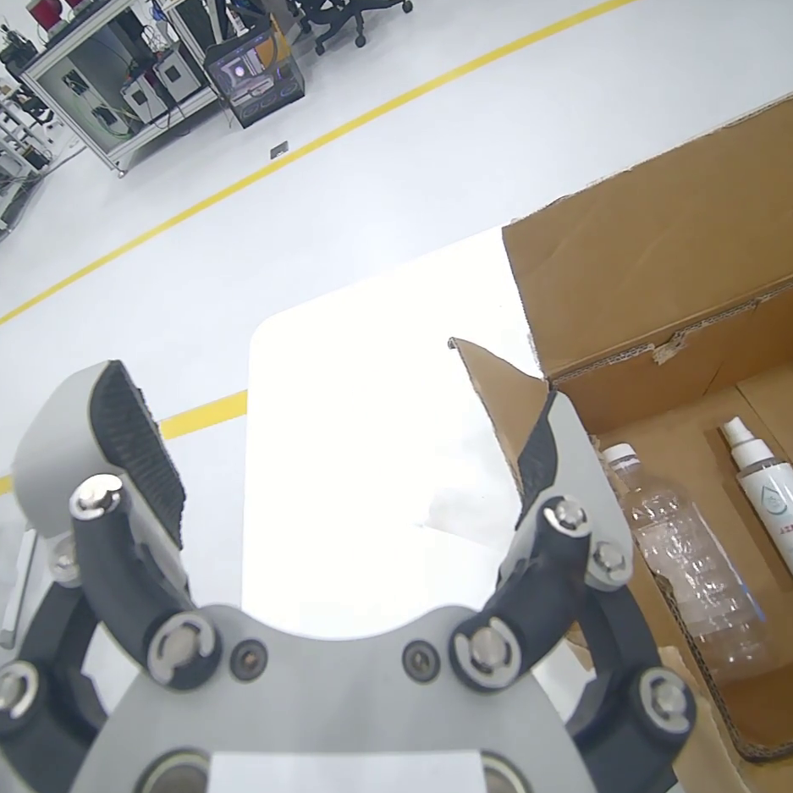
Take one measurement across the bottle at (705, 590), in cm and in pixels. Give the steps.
Actual span: about 19.6 cm
Opposite edges: (620, 444), (754, 674)
Apparent span = sqrt((754 - 620)^2 + (674 - 444)^2) = 266 px
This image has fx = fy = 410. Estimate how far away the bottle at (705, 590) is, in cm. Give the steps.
Depth = focal length * actual span / apparent span = 410 * 19.6 / 266 = 30.2 cm
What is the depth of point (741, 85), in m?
1.266
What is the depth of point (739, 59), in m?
1.323
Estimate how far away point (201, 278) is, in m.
1.976
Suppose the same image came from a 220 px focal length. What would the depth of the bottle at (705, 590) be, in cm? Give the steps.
Depth = focal length * actual span / apparent span = 220 * 19.6 / 266 = 16.2 cm
